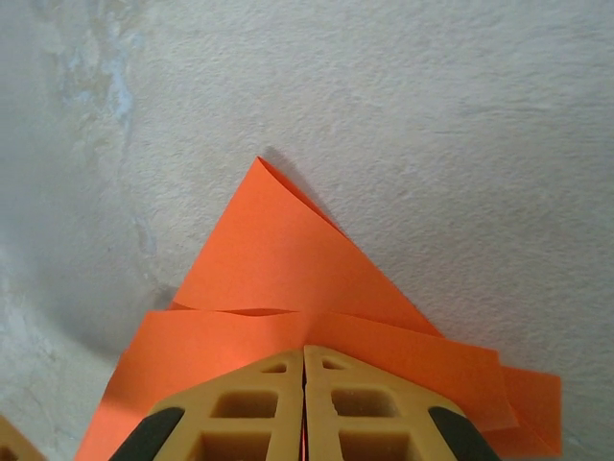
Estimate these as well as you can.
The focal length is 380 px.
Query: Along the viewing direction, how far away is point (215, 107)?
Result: 95 millimetres
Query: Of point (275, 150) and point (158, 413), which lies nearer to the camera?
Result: point (158, 413)
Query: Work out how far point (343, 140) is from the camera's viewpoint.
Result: 78 millimetres
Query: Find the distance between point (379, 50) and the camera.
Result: 71 millimetres
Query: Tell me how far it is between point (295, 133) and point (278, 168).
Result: 9 millimetres
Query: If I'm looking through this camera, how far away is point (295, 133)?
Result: 84 millimetres
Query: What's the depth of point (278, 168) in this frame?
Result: 88 millimetres
